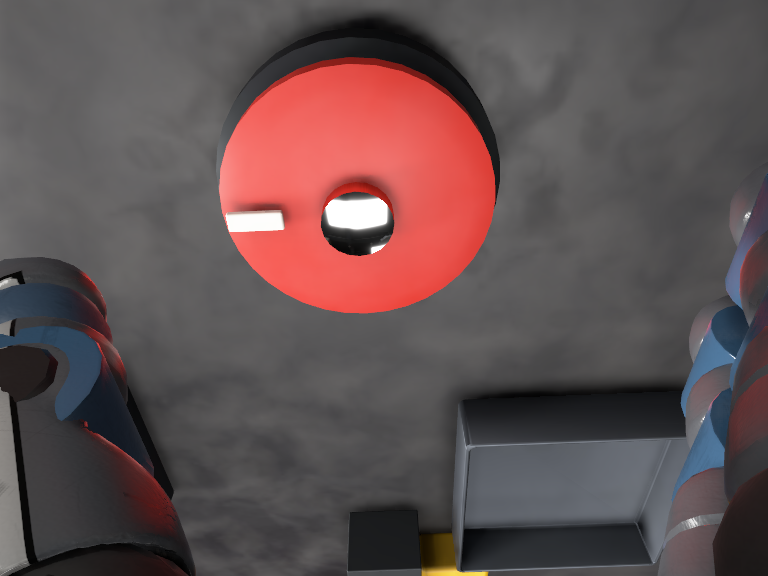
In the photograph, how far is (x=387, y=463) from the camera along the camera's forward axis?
14.81 inches

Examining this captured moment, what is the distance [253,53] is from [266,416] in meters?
0.214

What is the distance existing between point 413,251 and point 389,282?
19 mm

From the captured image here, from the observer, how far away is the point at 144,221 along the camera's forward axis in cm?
26.5

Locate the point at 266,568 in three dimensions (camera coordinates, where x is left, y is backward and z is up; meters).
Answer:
(0.095, -0.454, -0.227)

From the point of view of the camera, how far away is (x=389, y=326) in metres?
0.306

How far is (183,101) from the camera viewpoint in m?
0.233

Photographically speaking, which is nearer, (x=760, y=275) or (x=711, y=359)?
(x=760, y=275)

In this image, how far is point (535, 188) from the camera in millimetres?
259

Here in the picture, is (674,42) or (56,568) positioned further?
(674,42)

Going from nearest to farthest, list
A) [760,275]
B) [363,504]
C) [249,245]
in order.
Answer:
[760,275] → [249,245] → [363,504]

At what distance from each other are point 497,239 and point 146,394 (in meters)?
0.223

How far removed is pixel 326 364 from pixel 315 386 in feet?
0.063

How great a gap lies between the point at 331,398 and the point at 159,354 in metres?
0.102

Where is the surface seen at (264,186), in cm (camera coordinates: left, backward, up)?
(4.6, -21.5, 3.9)

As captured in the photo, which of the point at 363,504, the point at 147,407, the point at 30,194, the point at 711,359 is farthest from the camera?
the point at 363,504

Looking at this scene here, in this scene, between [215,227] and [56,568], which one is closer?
[56,568]

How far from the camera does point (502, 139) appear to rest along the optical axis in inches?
9.63

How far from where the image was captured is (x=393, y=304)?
0.253m

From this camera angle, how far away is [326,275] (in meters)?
0.239

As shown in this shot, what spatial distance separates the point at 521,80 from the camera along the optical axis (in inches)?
9.05

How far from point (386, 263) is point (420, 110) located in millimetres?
65

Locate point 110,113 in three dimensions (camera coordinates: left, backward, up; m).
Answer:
(0.115, -0.235, 0.073)
